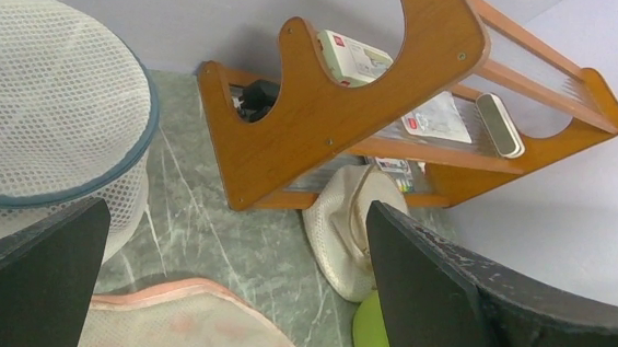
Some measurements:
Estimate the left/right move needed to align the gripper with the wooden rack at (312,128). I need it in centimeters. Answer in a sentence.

The side offset from the fingertips to the wooden rack at (312,128) works out to 5.8 cm to the right.

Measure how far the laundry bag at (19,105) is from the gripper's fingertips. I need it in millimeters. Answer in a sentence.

The gap between the jaw tips and the laundry bag at (19,105) is about 217 mm.

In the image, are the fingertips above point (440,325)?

Yes.

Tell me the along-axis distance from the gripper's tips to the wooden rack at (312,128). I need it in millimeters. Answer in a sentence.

To be level with the wooden rack at (312,128), the gripper must still advance 216 mm.

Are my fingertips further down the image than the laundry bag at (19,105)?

Yes.

